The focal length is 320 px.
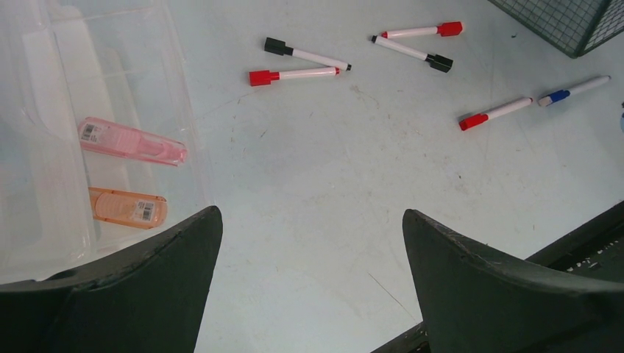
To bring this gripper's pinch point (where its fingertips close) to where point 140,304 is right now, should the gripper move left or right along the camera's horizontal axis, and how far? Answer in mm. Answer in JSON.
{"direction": "left", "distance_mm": 43}

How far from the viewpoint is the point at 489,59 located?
16.11 inches

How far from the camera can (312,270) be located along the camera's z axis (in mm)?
335

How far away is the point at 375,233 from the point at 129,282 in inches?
11.75

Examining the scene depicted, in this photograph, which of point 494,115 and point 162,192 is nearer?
point 162,192

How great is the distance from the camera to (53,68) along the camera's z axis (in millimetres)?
204

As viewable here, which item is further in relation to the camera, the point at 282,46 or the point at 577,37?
the point at 577,37

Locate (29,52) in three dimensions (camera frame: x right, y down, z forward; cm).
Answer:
(-17.5, -7.7, 19.3)

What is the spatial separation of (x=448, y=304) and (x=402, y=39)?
376mm

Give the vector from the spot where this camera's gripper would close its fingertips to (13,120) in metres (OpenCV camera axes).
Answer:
(-0.159, -0.049, 0.019)

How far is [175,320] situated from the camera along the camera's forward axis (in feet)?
0.331

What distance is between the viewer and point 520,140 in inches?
15.45

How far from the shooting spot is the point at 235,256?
32.9cm

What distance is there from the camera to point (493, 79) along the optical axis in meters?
0.404

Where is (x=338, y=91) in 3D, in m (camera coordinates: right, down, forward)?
(0.029, -0.103, 0.376)

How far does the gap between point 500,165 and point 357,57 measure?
0.715ft

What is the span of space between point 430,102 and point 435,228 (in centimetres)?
31.4

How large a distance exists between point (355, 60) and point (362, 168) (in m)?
0.135

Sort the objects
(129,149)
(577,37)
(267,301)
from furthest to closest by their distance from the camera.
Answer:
1. (577,37)
2. (267,301)
3. (129,149)

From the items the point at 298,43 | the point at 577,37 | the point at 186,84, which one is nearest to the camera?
the point at 186,84

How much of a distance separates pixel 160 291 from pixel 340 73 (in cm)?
33.9

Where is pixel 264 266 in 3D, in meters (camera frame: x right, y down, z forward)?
(-0.051, 0.093, 0.330)

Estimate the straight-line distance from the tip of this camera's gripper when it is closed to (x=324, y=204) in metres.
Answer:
0.201

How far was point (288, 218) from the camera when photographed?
0.342 m

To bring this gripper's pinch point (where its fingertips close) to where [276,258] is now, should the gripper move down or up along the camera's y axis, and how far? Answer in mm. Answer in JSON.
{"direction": "down", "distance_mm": 67}

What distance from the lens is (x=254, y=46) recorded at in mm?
375

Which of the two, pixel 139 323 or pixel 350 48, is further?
pixel 350 48
